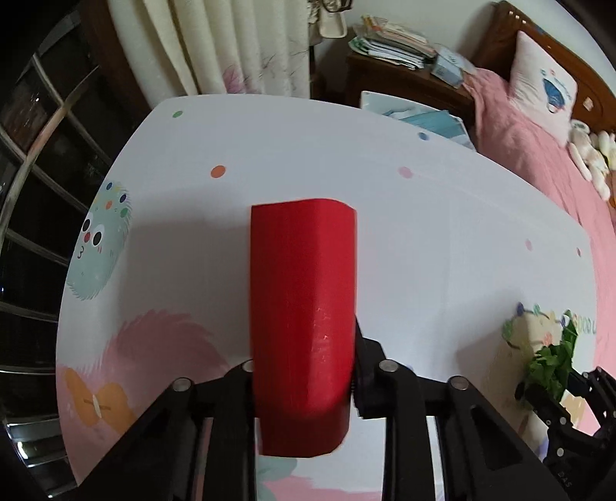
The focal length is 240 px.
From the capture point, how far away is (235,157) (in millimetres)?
208

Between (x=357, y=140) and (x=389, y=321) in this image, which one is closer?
(x=389, y=321)

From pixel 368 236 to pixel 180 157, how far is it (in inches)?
8.16

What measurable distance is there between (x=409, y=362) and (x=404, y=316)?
3.5 centimetres

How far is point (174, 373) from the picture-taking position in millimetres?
139

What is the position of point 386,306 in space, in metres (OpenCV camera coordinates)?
(0.052, 0.034, 0.170)

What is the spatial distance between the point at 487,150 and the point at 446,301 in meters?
0.723

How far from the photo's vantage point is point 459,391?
62 mm

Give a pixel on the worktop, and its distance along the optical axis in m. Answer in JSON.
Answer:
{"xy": [423, 238], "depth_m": 0.192}

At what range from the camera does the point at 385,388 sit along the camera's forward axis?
0.239ft

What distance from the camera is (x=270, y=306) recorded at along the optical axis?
67 millimetres

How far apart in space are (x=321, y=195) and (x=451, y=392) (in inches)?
6.91

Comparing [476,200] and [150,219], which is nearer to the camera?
[150,219]

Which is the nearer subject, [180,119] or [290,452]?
[290,452]

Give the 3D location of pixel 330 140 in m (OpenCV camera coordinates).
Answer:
(0.014, -0.125, 0.224)

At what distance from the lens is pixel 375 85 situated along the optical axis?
650 millimetres

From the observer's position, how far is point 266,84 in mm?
466

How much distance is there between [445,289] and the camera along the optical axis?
17.8cm
